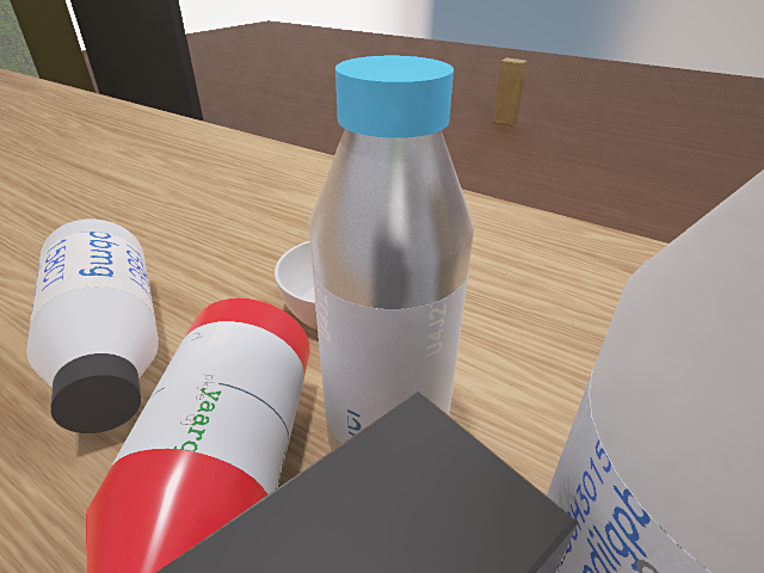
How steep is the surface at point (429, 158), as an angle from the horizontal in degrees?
~67 degrees.
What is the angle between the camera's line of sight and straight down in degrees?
~54 degrees.
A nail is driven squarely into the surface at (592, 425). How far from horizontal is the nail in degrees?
~2 degrees.
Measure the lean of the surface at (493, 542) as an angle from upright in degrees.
~90 degrees.
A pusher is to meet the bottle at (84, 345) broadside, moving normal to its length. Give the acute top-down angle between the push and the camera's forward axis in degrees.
~64 degrees.
